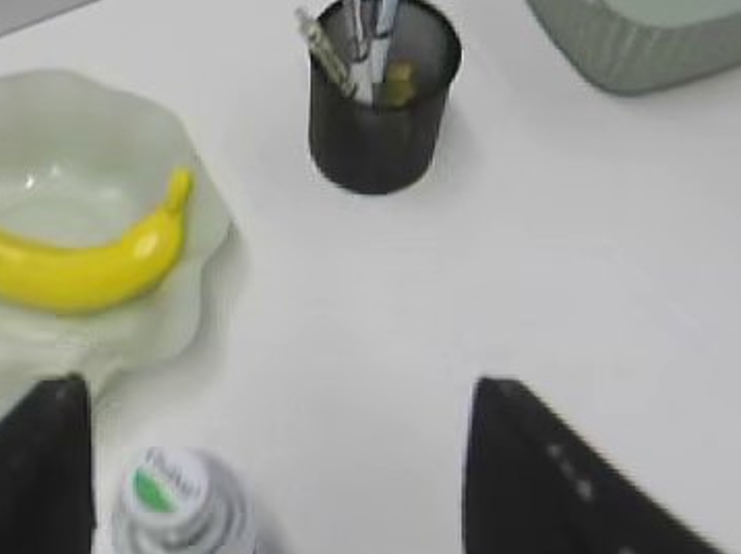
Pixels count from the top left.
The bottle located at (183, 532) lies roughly 0.268 meters from the fingertips.
